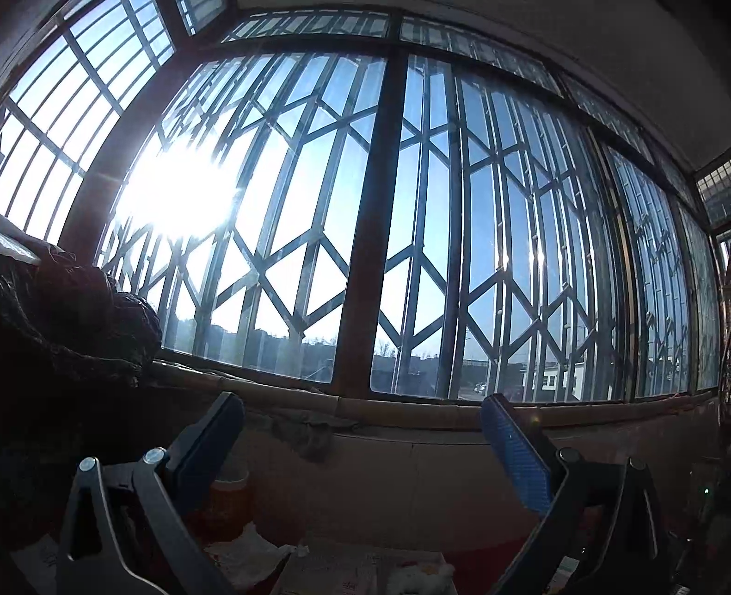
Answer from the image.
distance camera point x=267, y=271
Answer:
67.0cm
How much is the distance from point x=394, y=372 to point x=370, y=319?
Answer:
15.8cm
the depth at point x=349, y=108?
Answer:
80.9cm
